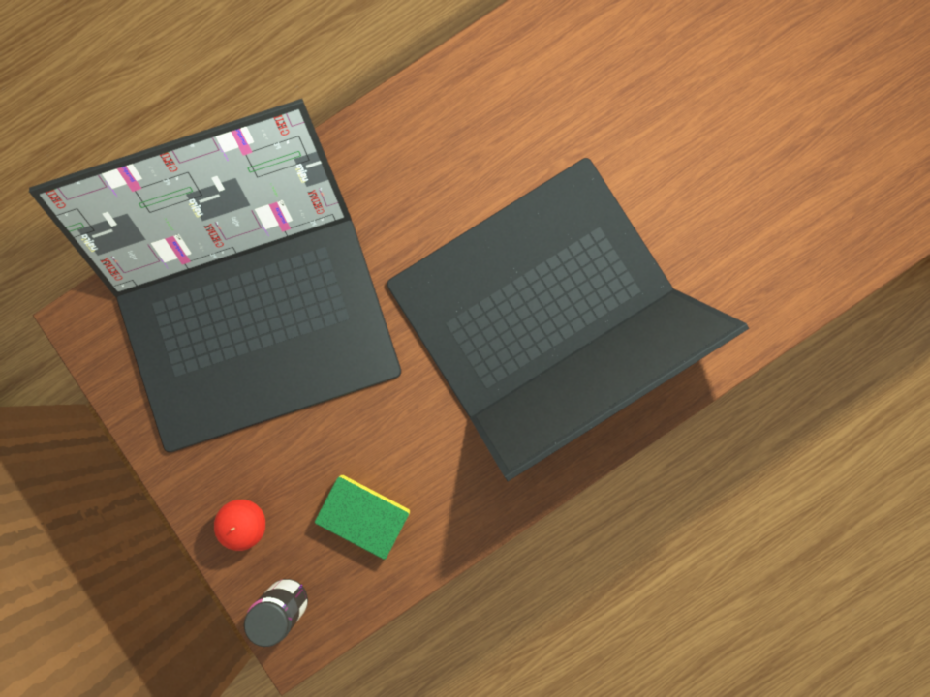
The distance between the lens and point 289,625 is 1.15m.
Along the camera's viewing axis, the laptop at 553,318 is 1.28m out.
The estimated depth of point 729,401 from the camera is 2.00m.
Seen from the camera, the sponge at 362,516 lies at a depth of 1.25m.
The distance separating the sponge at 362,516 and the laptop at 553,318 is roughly 0.39m.
